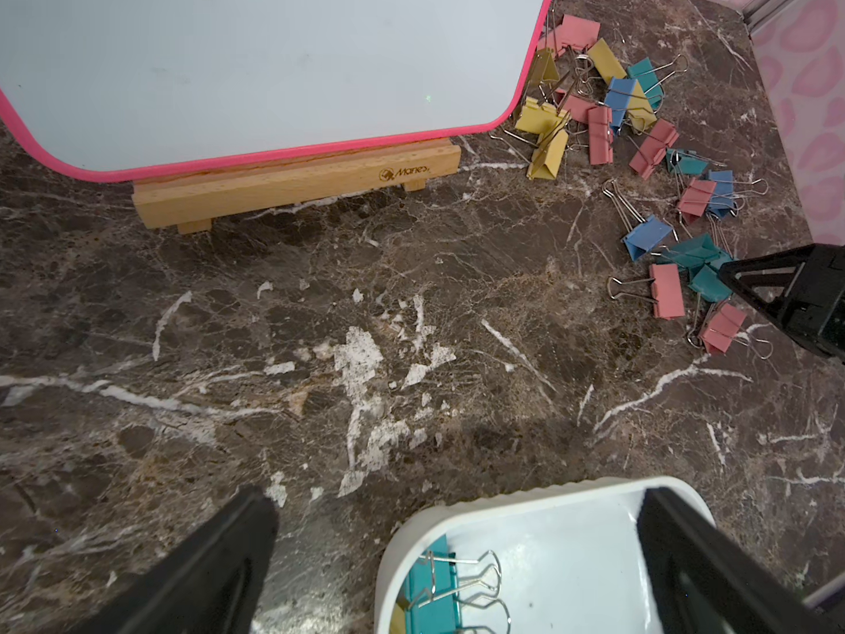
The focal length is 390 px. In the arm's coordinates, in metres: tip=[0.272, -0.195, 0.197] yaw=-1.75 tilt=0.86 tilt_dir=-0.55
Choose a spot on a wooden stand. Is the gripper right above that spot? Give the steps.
Wooden stand: pixel (183, 201)
Spot straight below the gripper: (350, 454)
Gap right in the image ≈ -0.103 m
Gap up in the image ≈ 0.122 m
Image right, in the arm's axes = (cos(yaw), sin(yaw)) = (cos(-1.75), sin(-1.75)) = (-0.178, -0.984)
Image up, in the arm's axes = (-sin(yaw), cos(yaw)) = (0.984, -0.178)
Move = gap right * image right + gap up * image up = -0.103 * (-0.178, -0.984) + 0.122 * (0.984, -0.178) = (0.138, 0.080) m
Goal = tip + move = (0.272, -0.195) + (0.138, 0.080) = (0.410, -0.115) m
Length of the move = sqrt(0.138^2 + 0.080^2) = 0.160 m
Lined up (within 0.02 m)? 0.160 >= 0.02, so no
